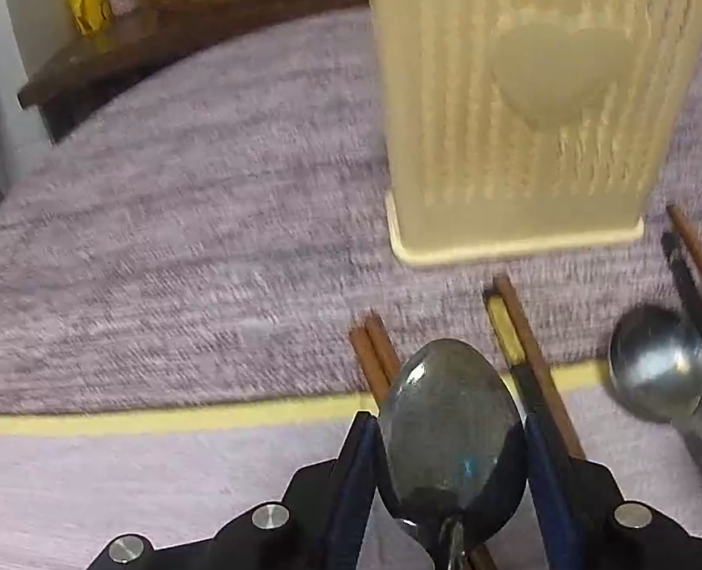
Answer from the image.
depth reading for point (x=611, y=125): 18.0 cm
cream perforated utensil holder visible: yes
